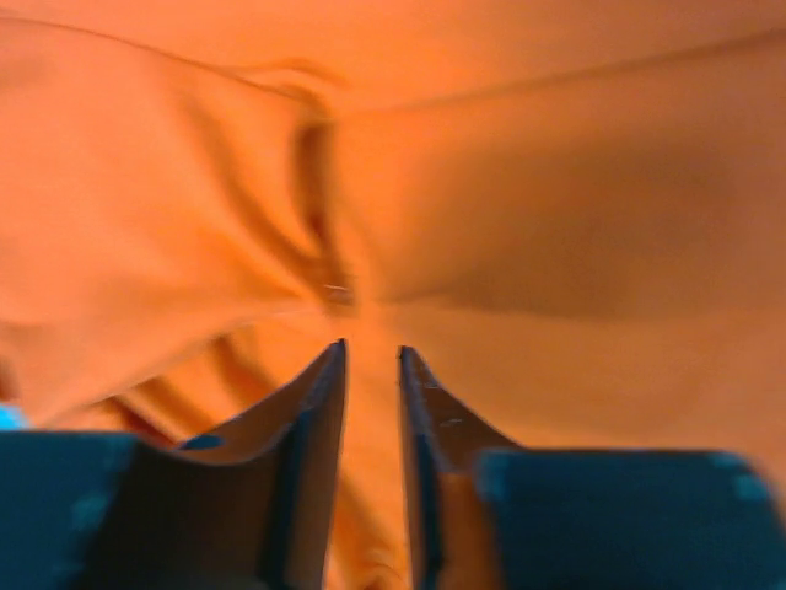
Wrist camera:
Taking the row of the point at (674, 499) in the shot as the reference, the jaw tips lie above it.
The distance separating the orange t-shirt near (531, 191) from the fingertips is 7.0 centimetres.
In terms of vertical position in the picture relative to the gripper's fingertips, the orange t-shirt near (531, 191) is further up.
